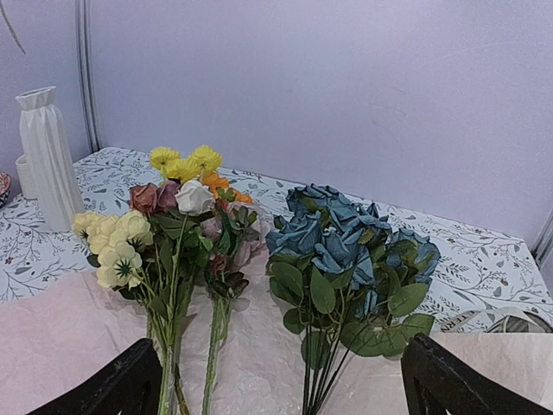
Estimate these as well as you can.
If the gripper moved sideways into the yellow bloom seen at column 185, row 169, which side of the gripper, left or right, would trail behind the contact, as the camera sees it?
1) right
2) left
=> 1
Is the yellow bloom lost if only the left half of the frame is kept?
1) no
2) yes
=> 1
